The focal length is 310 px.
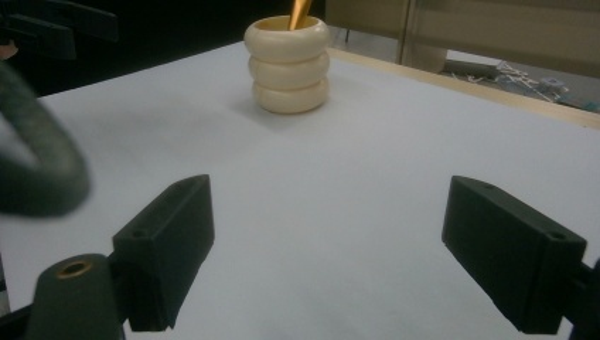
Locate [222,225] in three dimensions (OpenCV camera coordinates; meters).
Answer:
(-0.062, 0.046, 0.250)

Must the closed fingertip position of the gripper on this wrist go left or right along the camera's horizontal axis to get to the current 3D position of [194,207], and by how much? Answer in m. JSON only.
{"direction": "left", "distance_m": 0.038}

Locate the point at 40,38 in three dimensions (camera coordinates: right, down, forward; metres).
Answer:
(-0.195, -0.099, 0.230)

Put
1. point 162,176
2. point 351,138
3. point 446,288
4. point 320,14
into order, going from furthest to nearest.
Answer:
point 320,14 → point 351,138 → point 162,176 → point 446,288

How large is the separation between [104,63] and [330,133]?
20.58 inches

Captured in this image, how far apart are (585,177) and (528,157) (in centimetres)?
4.5

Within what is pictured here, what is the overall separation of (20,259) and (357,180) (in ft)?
0.909

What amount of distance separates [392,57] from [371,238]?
237.6cm

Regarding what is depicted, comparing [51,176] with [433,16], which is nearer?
[51,176]

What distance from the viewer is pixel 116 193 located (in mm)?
287

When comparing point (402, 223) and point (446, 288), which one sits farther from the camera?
point (402, 223)

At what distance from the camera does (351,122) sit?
0.370 metres

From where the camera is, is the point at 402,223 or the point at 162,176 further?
the point at 162,176

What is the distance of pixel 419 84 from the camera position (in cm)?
44.8

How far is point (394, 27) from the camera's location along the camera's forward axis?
1.713 metres

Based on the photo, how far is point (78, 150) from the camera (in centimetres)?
34.9

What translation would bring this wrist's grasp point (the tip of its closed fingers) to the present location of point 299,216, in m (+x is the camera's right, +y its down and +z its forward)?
(-0.009, 0.032, 0.143)

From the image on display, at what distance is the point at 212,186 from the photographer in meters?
0.290

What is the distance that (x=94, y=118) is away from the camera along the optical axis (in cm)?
41.0

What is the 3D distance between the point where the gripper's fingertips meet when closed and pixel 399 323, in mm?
121

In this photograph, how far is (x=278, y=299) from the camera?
19.8cm

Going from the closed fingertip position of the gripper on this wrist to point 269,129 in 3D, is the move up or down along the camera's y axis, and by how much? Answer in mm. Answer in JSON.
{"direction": "up", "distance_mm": 54}

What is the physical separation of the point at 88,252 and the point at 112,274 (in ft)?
0.700

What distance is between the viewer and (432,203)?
259 mm

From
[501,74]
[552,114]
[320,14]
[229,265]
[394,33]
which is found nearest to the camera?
[229,265]

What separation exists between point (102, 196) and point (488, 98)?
50.2 cm

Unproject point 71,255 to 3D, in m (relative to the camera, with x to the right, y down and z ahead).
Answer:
(-0.174, 0.065, 0.232)
